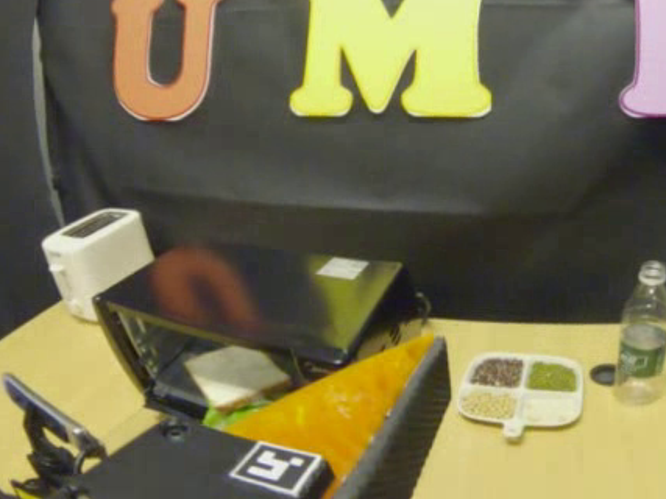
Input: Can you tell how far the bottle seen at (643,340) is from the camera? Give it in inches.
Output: The depth of the bottle seen at (643,340) is 18.8 in.
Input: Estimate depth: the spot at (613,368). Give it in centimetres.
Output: From the viewpoint of this photo, the spot at (613,368) is 58.4 cm away.
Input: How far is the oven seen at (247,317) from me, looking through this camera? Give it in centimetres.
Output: The oven seen at (247,317) lies at roughly 52.0 cm from the camera.
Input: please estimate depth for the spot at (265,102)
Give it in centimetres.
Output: The spot at (265,102) lies at roughly 84.1 cm from the camera.
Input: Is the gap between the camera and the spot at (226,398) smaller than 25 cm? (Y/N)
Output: N.
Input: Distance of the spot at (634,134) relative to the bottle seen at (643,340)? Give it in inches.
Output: The bottle seen at (643,340) and the spot at (634,134) are 14.7 in apart.
